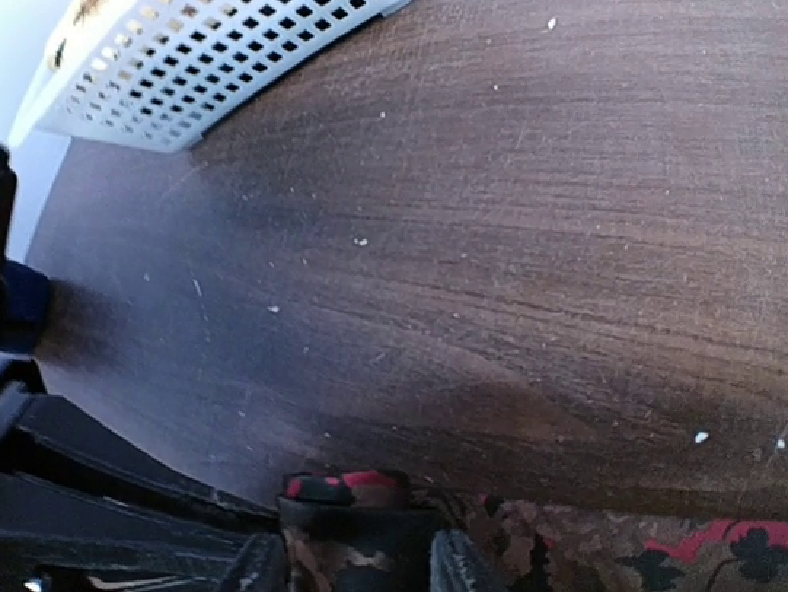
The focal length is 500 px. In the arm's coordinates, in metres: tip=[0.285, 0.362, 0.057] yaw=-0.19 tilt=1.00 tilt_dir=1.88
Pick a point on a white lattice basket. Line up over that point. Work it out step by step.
White lattice basket: pixel (214, 19)
Spot straight below the gripper: (357, 556)
Offset right in the image: about -0.059 m
Offset up in the image: about 0.205 m
Image right, in the arm's axes = (cos(yaw), sin(yaw)) = (cos(-0.19), sin(-0.19)) = (0.982, -0.189)
Image up, in the arm's axes = (-sin(yaw), cos(yaw)) = (0.189, 0.982)
Move = offset right * image right + offset up * image up = -0.059 * (0.982, -0.189) + 0.205 * (0.189, 0.982) = (-0.019, 0.212) m
Target = tip + move = (0.285, 0.362) + (-0.019, 0.212) = (0.266, 0.574) m
Length of the move = sqrt((-0.019)^2 + 0.212^2) = 0.213 m
Lined up before moving (within 0.02 m)? 0.213 >= 0.02, so no
